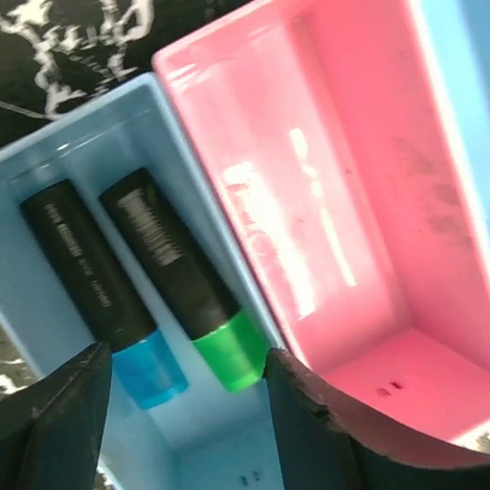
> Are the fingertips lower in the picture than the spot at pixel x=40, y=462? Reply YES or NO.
NO
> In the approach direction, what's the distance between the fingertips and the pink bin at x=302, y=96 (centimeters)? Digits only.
11.4
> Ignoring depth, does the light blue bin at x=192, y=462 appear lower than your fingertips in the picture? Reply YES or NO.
YES
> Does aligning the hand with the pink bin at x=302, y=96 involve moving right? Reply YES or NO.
YES
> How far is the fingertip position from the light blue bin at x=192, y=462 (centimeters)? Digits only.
10.4
